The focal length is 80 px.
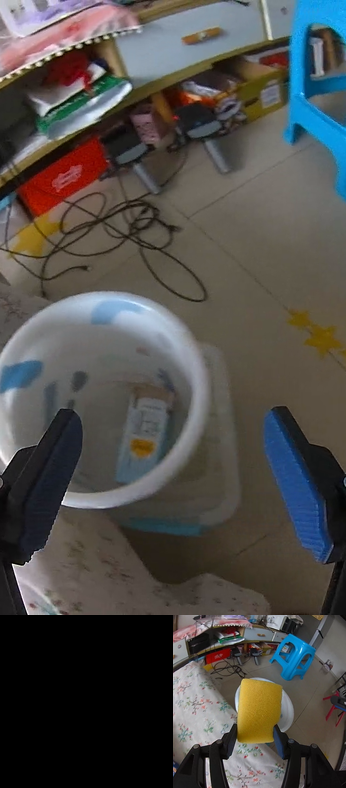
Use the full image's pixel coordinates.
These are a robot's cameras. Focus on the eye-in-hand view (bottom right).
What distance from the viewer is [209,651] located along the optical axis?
55.0 centimetres

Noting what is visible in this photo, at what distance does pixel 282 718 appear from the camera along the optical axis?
25.4 cm

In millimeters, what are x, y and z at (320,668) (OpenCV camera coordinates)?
(1725, -935, 1706)

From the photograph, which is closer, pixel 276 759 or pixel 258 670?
pixel 276 759

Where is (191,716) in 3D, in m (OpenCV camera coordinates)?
(-0.162, 0.035, 0.143)

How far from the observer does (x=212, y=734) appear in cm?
14.2

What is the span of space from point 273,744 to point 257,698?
0.45m

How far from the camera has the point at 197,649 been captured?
424 mm

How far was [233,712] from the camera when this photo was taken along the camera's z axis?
0.18 metres

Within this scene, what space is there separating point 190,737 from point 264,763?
0.572 feet

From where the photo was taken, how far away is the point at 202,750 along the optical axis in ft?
0.18

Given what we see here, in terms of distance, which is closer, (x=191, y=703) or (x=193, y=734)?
(x=193, y=734)

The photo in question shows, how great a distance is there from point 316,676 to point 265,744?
5.399 ft

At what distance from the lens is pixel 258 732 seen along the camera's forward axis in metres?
0.10

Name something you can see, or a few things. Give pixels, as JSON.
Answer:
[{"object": "tabletop", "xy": [184, 701]}]

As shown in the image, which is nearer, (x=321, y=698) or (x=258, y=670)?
(x=258, y=670)

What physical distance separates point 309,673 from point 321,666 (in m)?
1.50

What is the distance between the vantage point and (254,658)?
2.661ft
